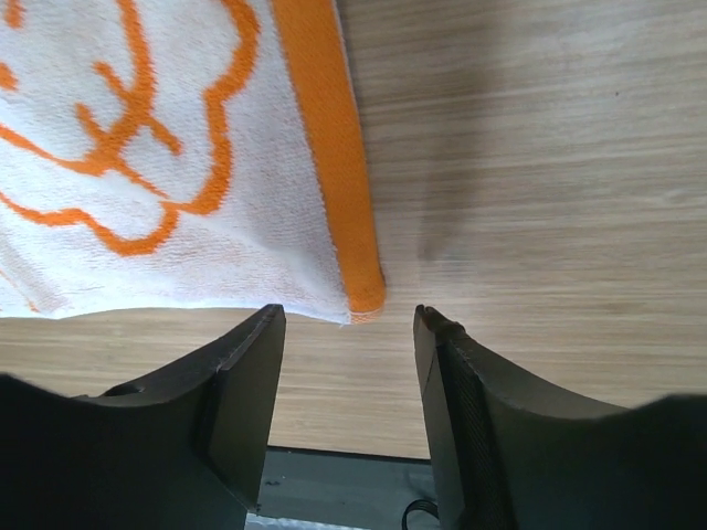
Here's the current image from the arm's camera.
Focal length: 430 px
Tell me how much farther the gripper must advance to line up with the orange-print towel located at 182,165. 1.5 in
Could you tell me how far to the left or right the orange-print towel located at 182,165 is from the fingers? left by 2.2 in
